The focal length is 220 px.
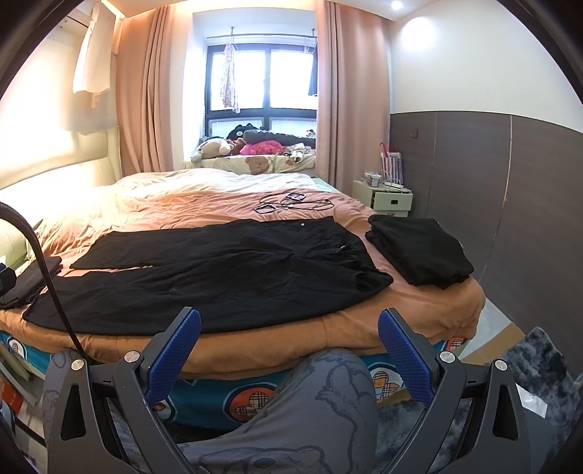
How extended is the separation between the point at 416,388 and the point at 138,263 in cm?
62.0

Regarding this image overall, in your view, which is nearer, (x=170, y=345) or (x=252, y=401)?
(x=170, y=345)

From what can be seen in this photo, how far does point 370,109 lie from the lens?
5.422ft

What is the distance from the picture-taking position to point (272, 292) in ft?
1.331

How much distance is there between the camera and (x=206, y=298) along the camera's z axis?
389 millimetres

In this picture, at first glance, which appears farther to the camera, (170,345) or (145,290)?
(145,290)

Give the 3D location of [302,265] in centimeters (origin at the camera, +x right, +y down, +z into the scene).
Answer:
(3.3, 3.7, 47.2)

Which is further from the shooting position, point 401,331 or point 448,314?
point 448,314

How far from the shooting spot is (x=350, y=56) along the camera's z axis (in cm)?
139.4

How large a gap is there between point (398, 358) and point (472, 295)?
49.5 centimetres

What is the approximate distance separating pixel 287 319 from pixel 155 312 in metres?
0.237

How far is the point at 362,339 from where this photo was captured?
1.098ft

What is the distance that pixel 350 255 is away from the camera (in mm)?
515

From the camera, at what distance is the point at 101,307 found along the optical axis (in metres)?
0.340

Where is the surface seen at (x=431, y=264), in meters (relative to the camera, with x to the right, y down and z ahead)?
(0.318, 0.037, 0.434)

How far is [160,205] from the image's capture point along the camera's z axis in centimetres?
88.6

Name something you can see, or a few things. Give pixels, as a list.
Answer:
- waistband (368, 269)
- folded dark garment (418, 248)

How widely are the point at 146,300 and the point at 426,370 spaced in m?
0.442
